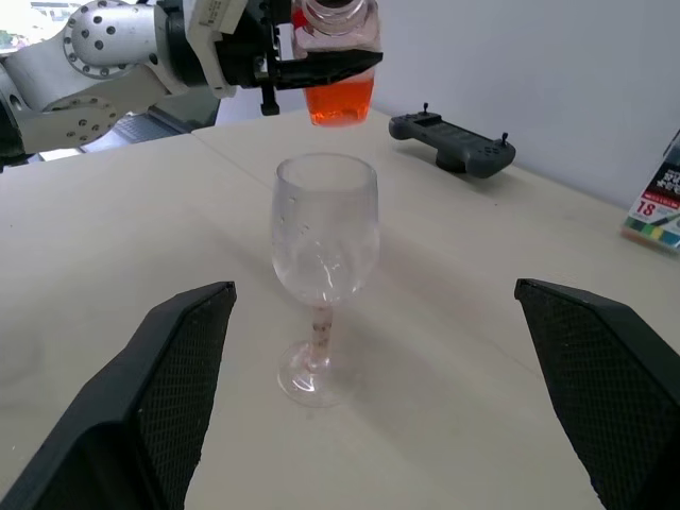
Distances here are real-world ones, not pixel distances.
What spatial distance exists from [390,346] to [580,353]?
283 millimetres

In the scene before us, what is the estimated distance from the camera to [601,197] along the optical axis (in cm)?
62.2

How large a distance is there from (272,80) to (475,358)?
27.0 cm

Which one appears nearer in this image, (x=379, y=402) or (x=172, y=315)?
(x=172, y=315)

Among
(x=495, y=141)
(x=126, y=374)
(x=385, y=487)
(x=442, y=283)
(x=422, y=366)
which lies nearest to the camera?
(x=126, y=374)

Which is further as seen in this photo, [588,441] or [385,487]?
[385,487]

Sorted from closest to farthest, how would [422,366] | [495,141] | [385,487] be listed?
1. [385,487]
2. [422,366]
3. [495,141]

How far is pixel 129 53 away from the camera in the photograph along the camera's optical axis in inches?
10.81

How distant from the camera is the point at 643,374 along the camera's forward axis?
6.3cm

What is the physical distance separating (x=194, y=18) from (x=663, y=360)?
0.28 meters

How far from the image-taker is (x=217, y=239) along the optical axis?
0.47 m

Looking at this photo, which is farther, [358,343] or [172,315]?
[358,343]

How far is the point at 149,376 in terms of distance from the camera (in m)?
0.06

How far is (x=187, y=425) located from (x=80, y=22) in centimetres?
30.5

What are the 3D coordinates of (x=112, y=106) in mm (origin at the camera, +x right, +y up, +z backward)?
(-161, 107, -296)

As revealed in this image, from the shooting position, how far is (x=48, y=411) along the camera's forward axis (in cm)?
28.5

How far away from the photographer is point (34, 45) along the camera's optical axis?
274 mm

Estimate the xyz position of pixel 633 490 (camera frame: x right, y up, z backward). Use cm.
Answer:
(4.6, -3.6, -6.4)

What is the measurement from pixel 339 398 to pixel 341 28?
25.8cm

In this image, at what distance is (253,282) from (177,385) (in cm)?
34.9

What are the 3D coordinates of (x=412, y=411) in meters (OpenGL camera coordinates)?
(0.055, -0.113, -0.304)

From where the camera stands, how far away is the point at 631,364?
0.07 metres

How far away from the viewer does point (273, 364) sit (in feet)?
1.09
